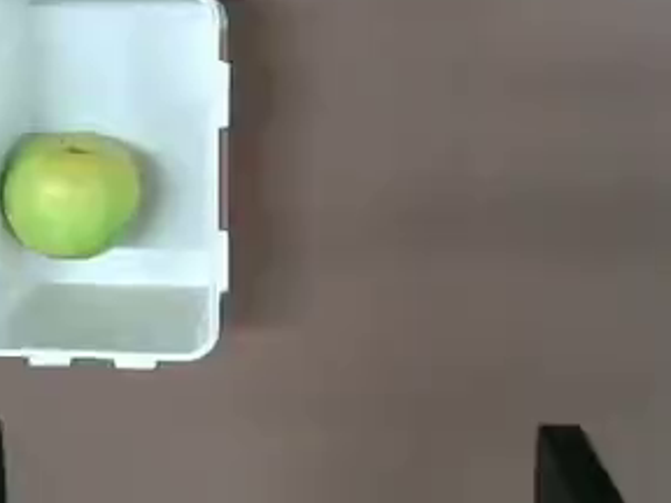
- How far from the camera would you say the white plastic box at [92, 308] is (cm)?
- 59.4 cm
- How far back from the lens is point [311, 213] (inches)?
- 24.3 in
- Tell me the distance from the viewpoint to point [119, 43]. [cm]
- 58.3 cm
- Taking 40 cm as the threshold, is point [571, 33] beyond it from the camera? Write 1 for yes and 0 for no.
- 1
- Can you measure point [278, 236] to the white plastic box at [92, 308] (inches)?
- 5.2 in
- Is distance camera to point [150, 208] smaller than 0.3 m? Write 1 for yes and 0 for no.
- 0
